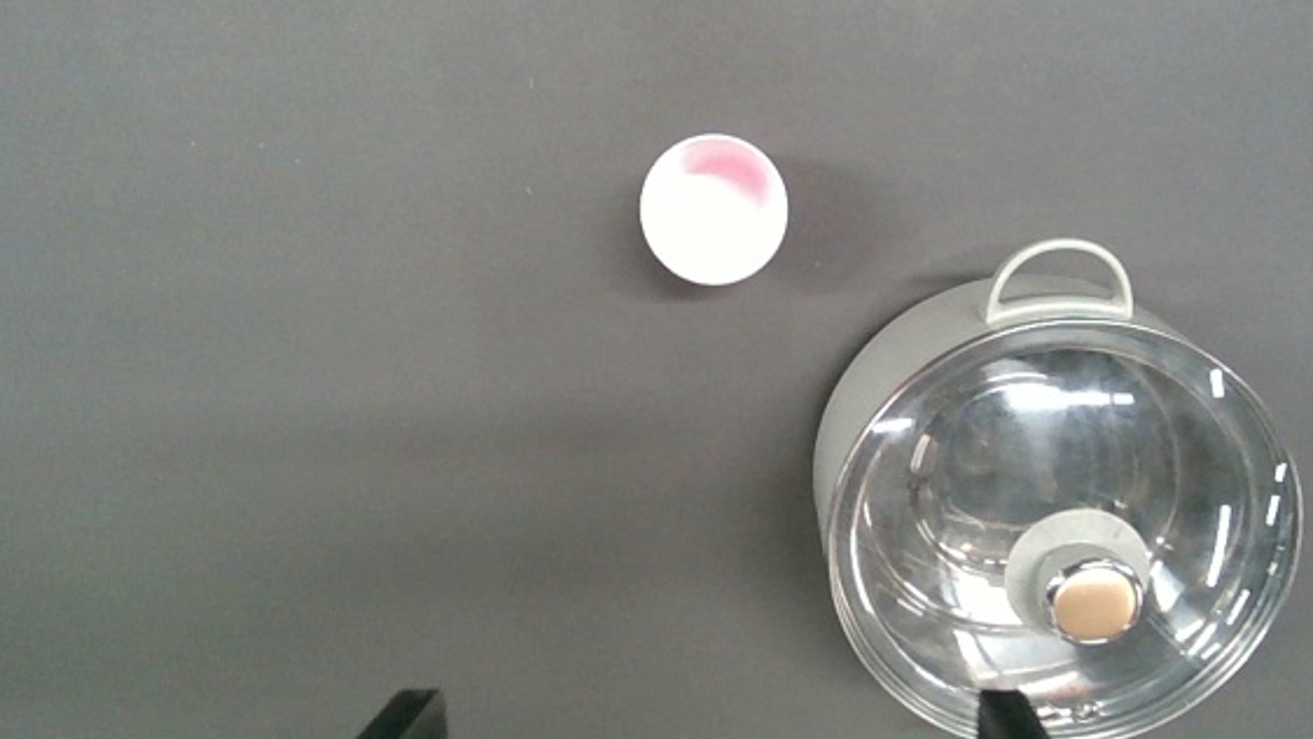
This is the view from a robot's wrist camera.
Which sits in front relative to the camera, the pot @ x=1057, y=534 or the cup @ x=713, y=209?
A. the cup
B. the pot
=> B
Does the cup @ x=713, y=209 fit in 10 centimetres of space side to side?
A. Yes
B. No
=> A
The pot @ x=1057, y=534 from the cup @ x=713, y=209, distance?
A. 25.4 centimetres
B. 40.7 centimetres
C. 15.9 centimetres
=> A
